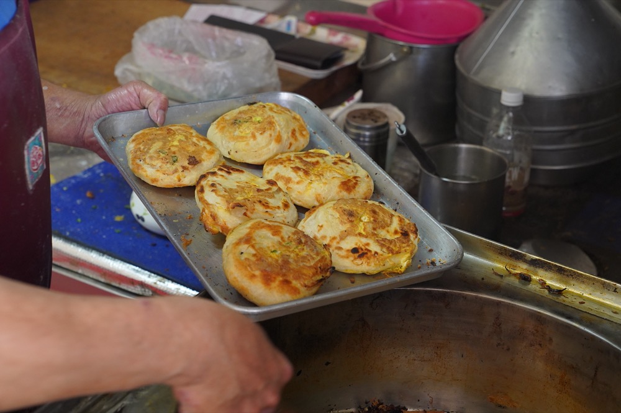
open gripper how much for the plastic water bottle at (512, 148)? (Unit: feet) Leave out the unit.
0.2

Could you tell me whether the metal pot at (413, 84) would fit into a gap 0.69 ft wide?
Yes.

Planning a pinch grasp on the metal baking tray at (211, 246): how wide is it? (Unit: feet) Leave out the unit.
0.7

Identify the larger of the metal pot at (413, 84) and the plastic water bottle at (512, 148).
metal pot

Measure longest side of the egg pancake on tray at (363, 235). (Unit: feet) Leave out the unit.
0.4

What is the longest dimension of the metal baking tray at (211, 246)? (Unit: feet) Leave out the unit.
1.2

